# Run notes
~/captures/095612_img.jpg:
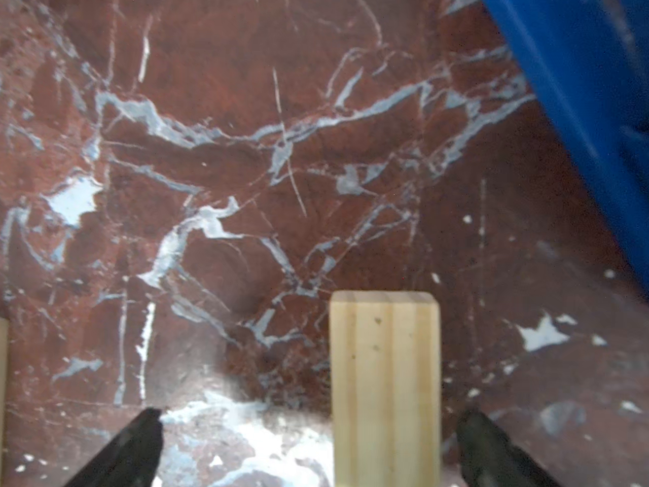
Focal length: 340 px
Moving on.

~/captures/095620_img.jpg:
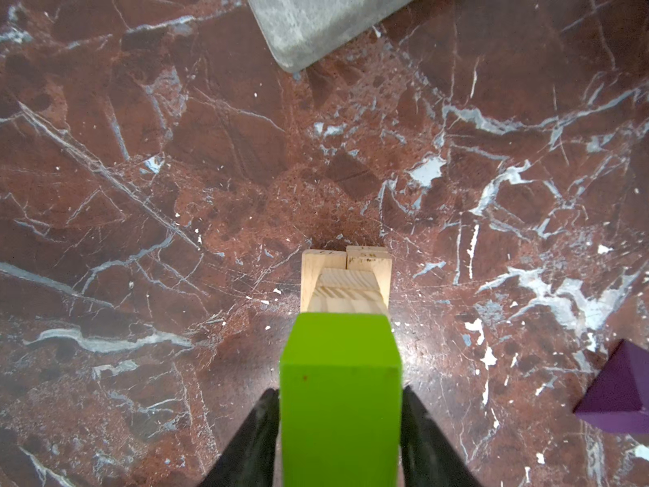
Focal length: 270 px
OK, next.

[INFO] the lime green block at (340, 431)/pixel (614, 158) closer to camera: The lime green block at (340, 431)
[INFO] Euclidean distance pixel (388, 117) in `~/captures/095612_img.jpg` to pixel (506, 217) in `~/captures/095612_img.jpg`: 44 millimetres
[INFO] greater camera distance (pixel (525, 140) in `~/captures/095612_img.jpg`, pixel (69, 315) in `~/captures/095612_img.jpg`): Pixel (69, 315) in `~/captures/095612_img.jpg`
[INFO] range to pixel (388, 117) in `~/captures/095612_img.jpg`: 104 millimetres
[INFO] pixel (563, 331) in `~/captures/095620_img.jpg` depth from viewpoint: 174 millimetres
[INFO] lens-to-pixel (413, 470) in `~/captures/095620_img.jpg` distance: 73 millimetres
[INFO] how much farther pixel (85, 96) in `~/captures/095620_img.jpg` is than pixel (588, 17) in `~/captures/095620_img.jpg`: 32 millimetres
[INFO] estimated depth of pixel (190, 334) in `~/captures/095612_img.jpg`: 116 millimetres
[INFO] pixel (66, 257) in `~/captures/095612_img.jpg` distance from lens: 119 millimetres
